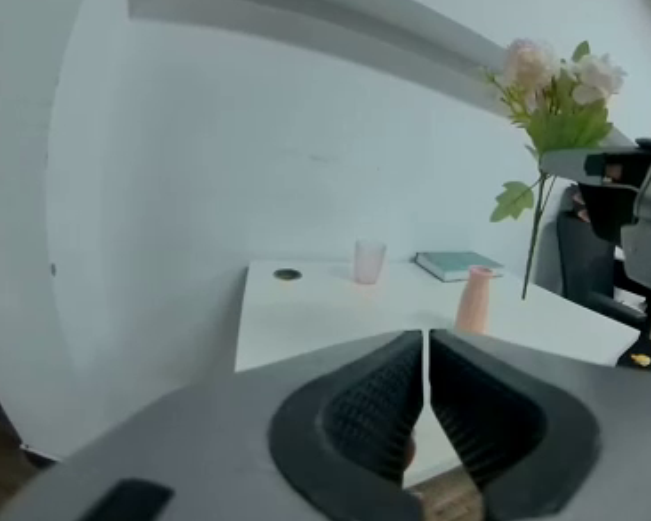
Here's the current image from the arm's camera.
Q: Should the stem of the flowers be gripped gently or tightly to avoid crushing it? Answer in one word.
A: Gently
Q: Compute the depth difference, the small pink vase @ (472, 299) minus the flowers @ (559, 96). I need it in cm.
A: About 26.7 cm.
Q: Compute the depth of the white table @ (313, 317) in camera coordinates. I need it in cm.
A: About 48.9 cm.
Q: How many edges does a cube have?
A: Twelve edges
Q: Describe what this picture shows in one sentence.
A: A gripper with black fingers faces a white table holding a pink vase, a translucent cup and a book, with pale flowers held up on the right by another gripper-like device.
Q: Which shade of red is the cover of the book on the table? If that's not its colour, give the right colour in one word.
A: Teal
